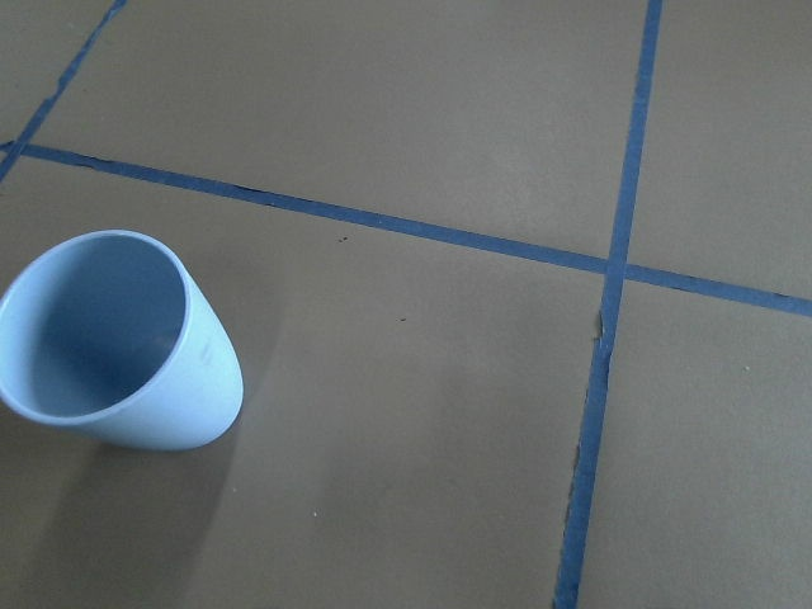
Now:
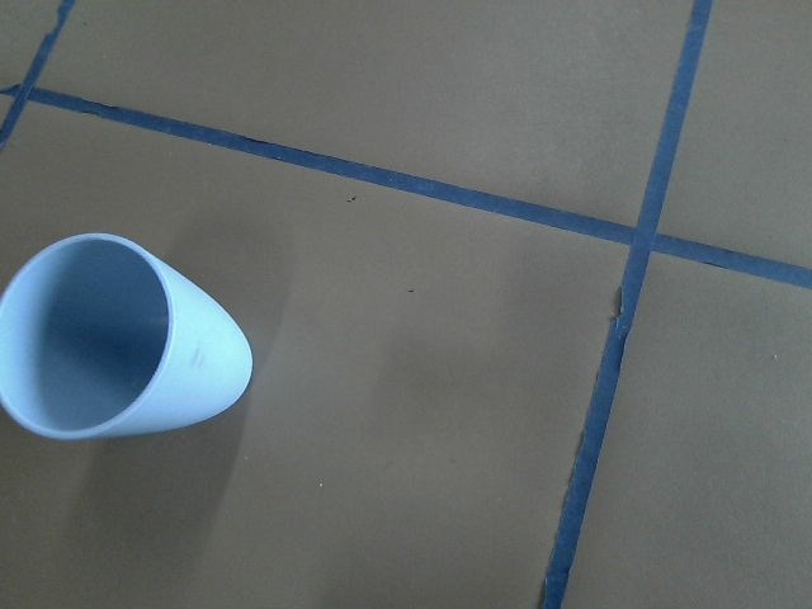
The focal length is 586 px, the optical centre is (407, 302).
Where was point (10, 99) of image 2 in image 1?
[3, 154]
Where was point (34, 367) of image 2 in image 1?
[29, 369]
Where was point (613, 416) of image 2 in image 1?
[606, 429]
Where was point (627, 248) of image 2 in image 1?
[602, 277]
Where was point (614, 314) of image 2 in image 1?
[597, 335]
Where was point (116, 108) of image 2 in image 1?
[111, 162]
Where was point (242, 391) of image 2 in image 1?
[232, 420]
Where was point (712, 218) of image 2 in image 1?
[674, 250]
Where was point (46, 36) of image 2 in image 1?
[45, 100]
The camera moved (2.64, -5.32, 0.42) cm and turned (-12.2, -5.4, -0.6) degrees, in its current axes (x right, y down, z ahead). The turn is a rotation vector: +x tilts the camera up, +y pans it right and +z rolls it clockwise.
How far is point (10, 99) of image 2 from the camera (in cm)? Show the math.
Same point in image 1: (3, 154)
Lens distortion: small
Without the rotation = (3, 154) rotated by (12.2, 5.4, 0.6) degrees = (54, 21)
Shift in y = 21 - 99 = -78 px
Pixels from centre = 21 - 302 = -281 px
Depth = (focal length * move down - pixels from centre * move ahead) / shift = (586 * (-5.32) - (-281) * 0.42) / (-78) = (-3117.52 - (-118.02)) / (-78) = -2999.5 / (-78) = 38.5 cm
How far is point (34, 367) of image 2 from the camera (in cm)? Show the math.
Same point in image 1: (29, 369)
Lens distortion: small
Without the rotation = (29, 369) rotated by (12.2, 5.4, 0.6) degrees = (103, 240)
Shift in y = 240 - 367 = -127 px
Pixels from centre = 240 - 302 = -62 px
Depth = (focal length * move down - pixels from centre * move ahead) / shift = (586 * (-5.32) - (-62) * 0.42) / (-127) = (-3117.52 - (-26.04)) / (-127) = -3091.48 / (-127) = 24.3 cm
